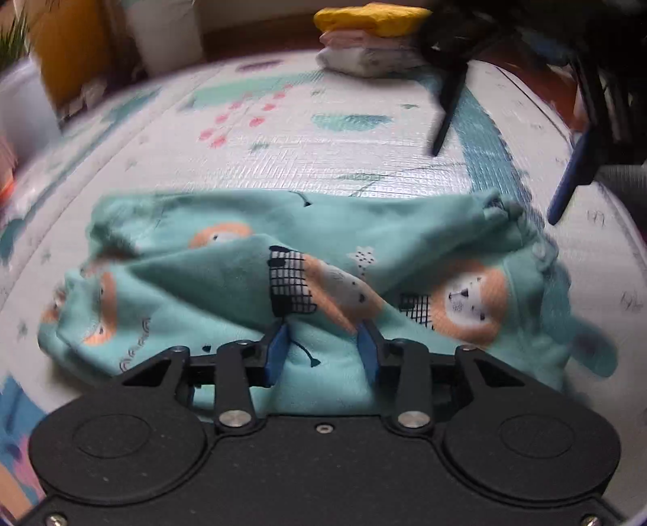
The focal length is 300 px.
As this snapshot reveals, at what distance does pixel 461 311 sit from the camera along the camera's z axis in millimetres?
149

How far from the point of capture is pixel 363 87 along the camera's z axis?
408 millimetres

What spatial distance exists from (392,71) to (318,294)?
19.62 inches

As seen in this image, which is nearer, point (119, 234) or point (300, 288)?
point (300, 288)

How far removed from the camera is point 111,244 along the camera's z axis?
211 mm

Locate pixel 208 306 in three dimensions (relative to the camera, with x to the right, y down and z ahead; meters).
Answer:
(-0.066, 0.025, 0.165)

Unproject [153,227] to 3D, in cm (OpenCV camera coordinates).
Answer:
(-13.8, -3.0, 21.7)

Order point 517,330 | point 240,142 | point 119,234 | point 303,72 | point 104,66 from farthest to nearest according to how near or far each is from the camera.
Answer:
point 104,66 → point 303,72 → point 240,142 → point 119,234 → point 517,330

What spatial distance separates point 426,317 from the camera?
0.151m

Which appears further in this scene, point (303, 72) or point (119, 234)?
point (303, 72)

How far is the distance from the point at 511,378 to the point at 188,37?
1402mm

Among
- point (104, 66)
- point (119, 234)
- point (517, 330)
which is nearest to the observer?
point (517, 330)

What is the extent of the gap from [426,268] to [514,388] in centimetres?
10.7

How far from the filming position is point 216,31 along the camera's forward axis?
3.363 ft

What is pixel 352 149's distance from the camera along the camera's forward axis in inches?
11.28

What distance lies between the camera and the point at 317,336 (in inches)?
5.68

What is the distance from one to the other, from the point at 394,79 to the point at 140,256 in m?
0.461

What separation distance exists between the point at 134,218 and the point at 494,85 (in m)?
0.597

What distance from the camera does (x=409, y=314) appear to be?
0.153 m

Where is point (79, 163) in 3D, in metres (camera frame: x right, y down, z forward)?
(-0.456, -0.189, 0.403)

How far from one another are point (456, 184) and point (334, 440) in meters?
0.246

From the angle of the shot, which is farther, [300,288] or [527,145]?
[527,145]

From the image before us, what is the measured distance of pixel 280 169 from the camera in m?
0.275
